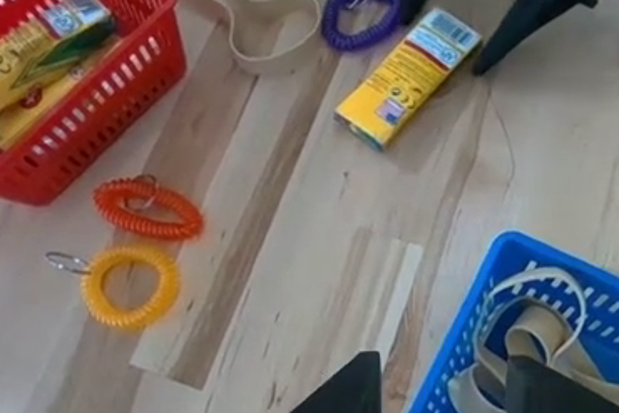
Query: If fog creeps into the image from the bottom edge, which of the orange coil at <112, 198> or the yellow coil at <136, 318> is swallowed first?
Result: the yellow coil
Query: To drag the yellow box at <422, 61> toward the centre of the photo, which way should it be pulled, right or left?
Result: left
